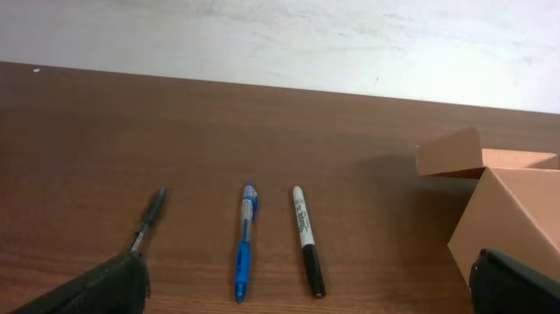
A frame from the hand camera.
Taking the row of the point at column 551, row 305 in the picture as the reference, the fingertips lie above it.
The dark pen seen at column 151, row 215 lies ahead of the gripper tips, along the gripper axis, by 19.2cm.
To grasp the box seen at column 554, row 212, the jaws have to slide right.
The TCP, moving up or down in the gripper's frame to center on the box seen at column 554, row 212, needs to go 12.3cm down.
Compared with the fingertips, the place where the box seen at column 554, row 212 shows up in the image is higher.
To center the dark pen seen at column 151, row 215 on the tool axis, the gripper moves 15.8cm left and 12.8cm down.
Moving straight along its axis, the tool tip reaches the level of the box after 19.0cm.
